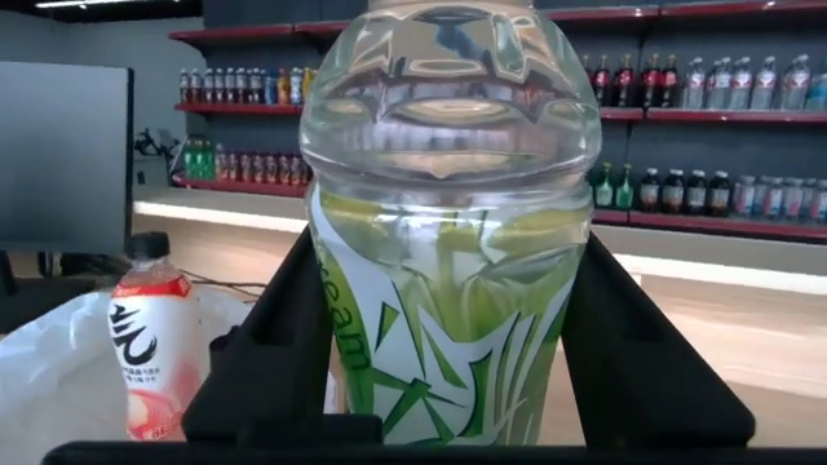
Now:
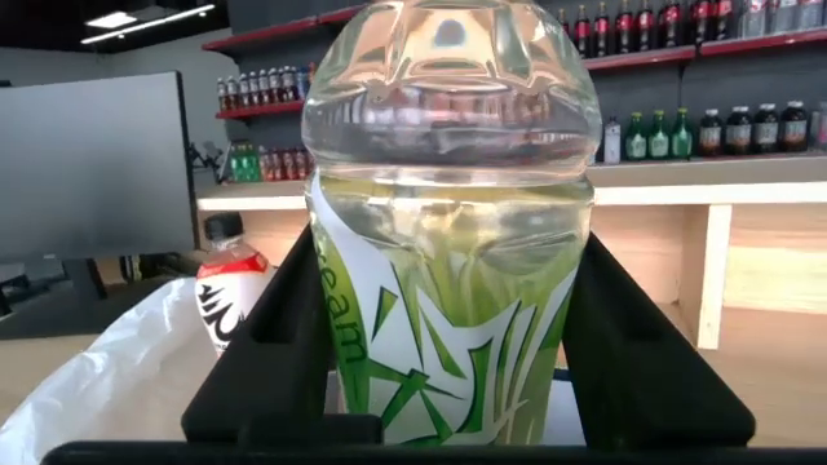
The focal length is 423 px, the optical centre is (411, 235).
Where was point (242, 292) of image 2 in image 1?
[159, 316]
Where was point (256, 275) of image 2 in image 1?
[177, 300]
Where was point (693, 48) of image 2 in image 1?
[640, 111]
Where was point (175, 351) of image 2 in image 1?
[77, 370]
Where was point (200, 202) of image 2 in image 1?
[138, 205]
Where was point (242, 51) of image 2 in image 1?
[211, 45]
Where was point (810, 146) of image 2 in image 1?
[731, 213]
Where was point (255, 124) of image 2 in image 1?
[215, 121]
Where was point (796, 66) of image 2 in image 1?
[725, 140]
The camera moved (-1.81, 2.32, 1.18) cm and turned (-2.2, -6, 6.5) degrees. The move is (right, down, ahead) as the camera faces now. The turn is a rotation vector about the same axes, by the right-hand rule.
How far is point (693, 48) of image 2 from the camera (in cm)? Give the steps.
Same point in image 1: (640, 111)
Lens distortion: small
Without the rotation = (640, 111) rotated by (2.2, 6, -6.5) degrees = (686, 55)
Parallax in x = 686 - 693 = -7 px, too small to triangulate
Depth: about 158.2 cm
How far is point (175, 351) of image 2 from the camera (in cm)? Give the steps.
Same point in image 1: (77, 370)
Lens distortion: small
Without the rotation = (77, 370) rotated by (2.2, 6, -6.5) degrees = (162, 375)
Parallax in y = 375 - 351 = 24 px
Pixels from centre = 375 - 235 = 140 px
Depth = (focal length * move down - pixels from centre * move ahead) / parallax = (423 * 2.32 - 140 * 1.18) / 24 = (981.36 - 165.2) / 24 = 816.16 / 24 = 34.0 cm
